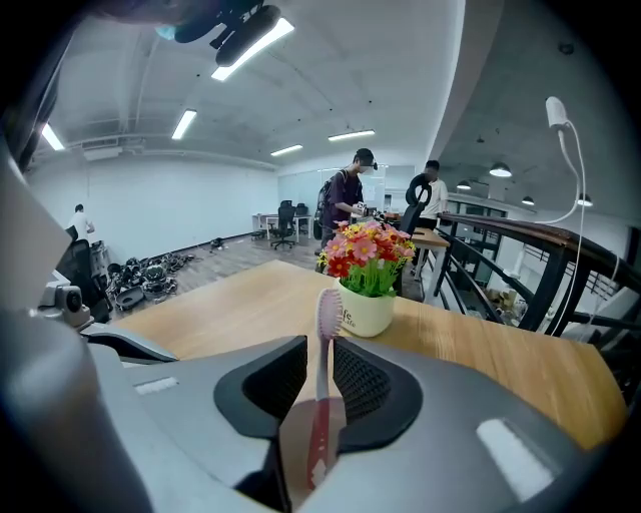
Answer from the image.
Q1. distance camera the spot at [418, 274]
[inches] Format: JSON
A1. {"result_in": 76.1}

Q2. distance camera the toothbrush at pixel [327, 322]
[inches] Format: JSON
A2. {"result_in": 4.1}

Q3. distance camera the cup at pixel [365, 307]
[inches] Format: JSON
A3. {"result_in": 9.2}

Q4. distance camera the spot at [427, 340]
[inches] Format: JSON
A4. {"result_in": 8.7}

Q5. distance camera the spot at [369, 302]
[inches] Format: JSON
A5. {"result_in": 9.1}

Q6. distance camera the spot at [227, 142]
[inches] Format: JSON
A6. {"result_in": 139.8}

